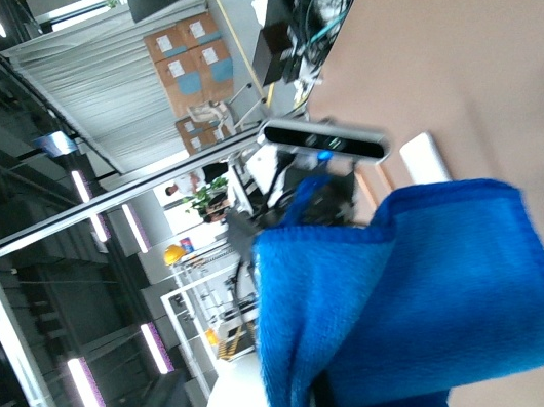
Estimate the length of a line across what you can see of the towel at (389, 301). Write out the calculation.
Real span ≈ 11.7 cm
Endpoints: (259, 355), (540, 239)
Span in the image = √((540 − 259)² + (355 − 239)²) = 304 px
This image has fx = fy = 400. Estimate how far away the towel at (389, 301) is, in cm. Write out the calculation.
Distance from the camera = focal length × real span ÷ span in the image = 400 × 11.7 ÷ 304 = 15.4 cm
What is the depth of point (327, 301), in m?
0.143
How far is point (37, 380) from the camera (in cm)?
117.1
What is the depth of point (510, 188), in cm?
15.5
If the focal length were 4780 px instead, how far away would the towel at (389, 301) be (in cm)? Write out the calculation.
Distance from the camera = focal length × real span ÷ span in the image = 4780 × 11.7 ÷ 304 = 184.0 cm
